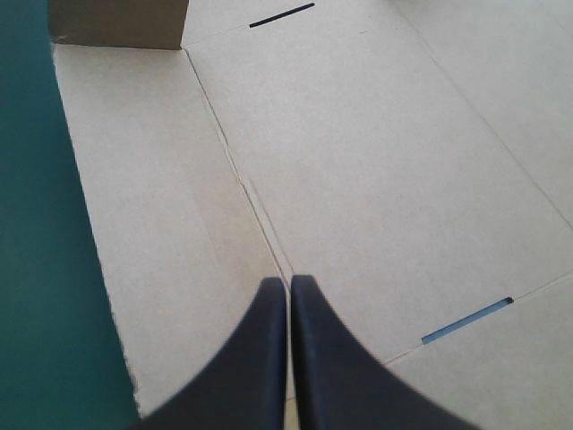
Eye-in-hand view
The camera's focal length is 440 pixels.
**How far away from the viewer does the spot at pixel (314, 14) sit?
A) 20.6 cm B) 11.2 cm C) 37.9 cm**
C

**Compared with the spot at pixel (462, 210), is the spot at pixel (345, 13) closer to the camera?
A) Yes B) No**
B

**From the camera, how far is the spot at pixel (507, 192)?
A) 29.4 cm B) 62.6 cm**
A

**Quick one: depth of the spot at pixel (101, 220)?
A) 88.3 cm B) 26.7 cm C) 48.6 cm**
B

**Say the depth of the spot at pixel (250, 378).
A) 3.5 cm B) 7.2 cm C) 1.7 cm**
B

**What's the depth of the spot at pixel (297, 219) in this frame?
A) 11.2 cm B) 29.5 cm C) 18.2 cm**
B

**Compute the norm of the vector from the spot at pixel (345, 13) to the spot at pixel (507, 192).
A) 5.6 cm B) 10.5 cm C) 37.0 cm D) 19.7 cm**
D

